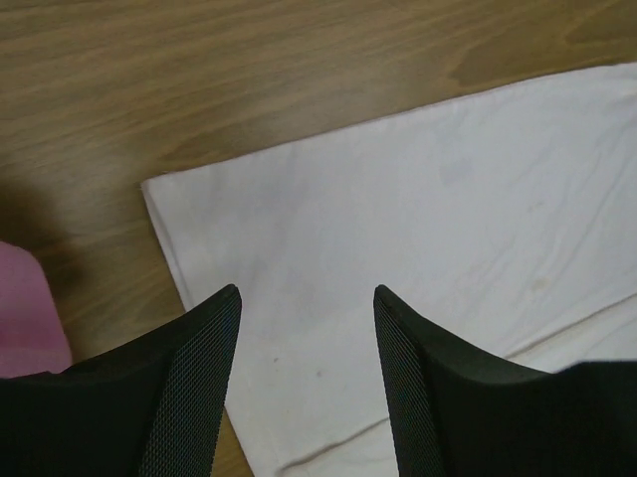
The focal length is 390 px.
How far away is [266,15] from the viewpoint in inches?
8.12

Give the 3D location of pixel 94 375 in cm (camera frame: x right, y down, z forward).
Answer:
(-3.9, 2.3, 6.6)

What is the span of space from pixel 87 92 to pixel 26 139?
3.5 cm

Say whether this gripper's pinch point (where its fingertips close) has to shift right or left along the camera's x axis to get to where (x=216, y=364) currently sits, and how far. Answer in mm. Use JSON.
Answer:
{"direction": "left", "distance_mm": 25}

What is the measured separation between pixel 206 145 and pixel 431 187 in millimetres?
149

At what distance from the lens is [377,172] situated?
249 millimetres

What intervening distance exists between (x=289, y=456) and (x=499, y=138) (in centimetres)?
27.0

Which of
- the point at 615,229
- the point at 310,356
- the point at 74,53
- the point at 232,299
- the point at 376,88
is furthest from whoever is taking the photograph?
the point at 615,229

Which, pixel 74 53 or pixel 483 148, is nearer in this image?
pixel 74 53

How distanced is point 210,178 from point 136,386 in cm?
15.9

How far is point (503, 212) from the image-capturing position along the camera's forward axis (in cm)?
29.5

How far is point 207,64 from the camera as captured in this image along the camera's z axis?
20.1 centimetres

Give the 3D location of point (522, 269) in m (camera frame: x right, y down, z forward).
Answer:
(0.164, 0.022, 0.316)

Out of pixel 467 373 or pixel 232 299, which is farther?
pixel 232 299

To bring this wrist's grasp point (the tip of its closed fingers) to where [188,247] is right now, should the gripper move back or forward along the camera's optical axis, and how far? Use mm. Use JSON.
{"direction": "forward", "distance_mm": 67}

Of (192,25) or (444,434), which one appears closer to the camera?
(444,434)

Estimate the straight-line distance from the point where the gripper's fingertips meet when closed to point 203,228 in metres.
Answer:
0.094

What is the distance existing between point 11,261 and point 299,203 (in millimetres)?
140

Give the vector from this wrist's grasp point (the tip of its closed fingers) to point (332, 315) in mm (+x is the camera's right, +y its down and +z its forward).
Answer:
(14, 29, 111)

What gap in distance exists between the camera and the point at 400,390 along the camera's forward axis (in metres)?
0.099

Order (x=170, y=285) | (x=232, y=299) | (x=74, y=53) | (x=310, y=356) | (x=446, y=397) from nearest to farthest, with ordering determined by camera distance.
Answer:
1. (x=446, y=397)
2. (x=232, y=299)
3. (x=74, y=53)
4. (x=170, y=285)
5. (x=310, y=356)

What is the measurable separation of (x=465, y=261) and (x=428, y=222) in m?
0.048

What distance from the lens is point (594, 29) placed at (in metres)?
0.293

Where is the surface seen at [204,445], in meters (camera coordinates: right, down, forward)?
(-0.031, 0.055, 0.104)

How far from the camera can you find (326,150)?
0.234 metres

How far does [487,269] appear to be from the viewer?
0.989 feet

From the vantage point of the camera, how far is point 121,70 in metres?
0.188
